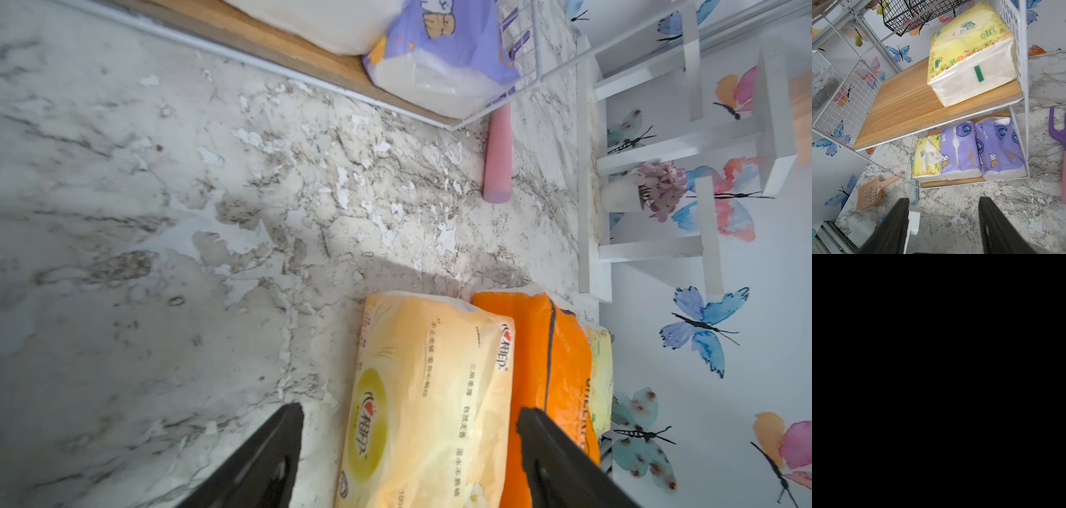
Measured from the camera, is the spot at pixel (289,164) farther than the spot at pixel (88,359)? Yes
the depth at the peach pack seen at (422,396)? It's about 13.5 cm away.
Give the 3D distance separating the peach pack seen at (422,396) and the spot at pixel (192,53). Just about 17.3 cm.
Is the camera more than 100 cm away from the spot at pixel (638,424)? No
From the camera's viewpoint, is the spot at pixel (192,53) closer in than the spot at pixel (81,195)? No
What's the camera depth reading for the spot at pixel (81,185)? Close to 9.6 cm.
